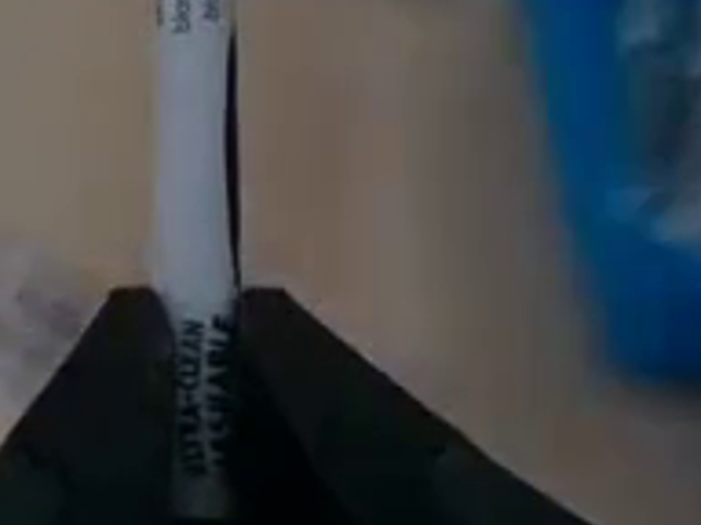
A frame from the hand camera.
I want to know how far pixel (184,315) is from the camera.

approx. 10.1 centimetres

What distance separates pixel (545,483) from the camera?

approx. 18.1 centimetres

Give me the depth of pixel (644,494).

approx. 18.1 centimetres

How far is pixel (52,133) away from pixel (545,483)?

approx. 9.9 centimetres

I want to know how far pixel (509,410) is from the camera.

approx. 18.6 centimetres

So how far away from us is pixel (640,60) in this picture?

approx. 20.5 centimetres

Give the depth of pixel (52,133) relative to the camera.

approx. 20.5 centimetres

